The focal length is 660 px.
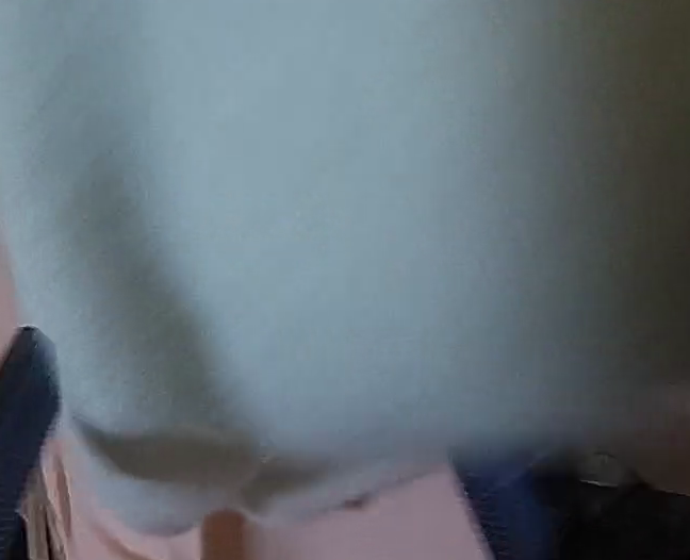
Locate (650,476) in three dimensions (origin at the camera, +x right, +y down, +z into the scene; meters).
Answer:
(0.053, 0.035, 0.100)

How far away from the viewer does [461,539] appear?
0.469 feet

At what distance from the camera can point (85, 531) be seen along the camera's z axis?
50.0cm

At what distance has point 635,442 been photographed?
0.10m

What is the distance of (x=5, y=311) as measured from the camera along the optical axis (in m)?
0.66

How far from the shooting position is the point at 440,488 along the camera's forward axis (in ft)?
0.48

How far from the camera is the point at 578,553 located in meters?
0.07

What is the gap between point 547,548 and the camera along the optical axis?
0.252ft

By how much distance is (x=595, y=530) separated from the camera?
0.07m

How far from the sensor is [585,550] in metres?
0.07
